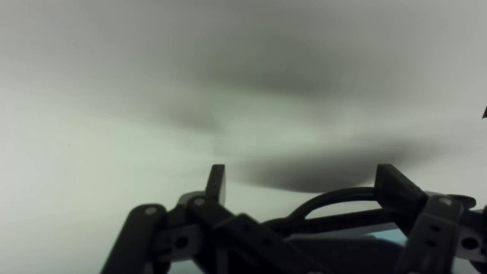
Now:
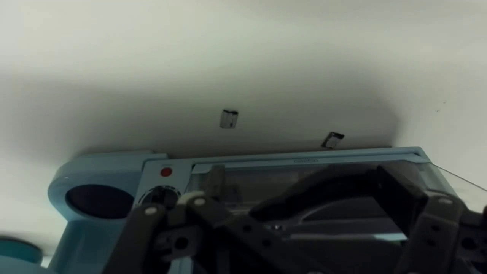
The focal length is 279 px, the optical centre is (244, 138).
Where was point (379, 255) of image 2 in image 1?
on the gripper
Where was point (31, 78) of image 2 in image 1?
out of view
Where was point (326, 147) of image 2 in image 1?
out of view
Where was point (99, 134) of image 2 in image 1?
out of view
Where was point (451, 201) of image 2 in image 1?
on the gripper
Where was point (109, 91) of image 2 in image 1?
out of view
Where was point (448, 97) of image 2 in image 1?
out of view
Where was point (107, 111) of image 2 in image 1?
out of view
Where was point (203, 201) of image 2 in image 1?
on the gripper
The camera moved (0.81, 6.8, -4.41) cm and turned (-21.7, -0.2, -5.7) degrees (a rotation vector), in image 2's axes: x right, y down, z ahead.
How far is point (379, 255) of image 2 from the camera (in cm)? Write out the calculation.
In image 1: it moves with the camera, so can't triangulate
Depth ≈ 8.8 cm
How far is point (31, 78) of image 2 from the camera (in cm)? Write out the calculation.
In image 1: out of view, so can't triangulate
Depth ≈ 27.9 cm
